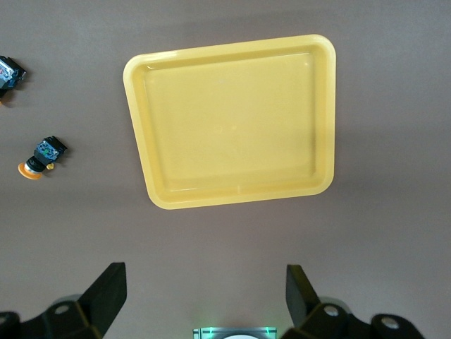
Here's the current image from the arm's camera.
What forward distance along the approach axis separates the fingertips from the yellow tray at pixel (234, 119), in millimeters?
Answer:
327 millimeters ahead.
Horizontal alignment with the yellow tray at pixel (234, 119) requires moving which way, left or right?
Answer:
Should be right.
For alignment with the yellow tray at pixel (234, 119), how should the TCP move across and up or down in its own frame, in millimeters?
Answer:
Move the gripper 26 millimeters to the right and 111 millimeters up.
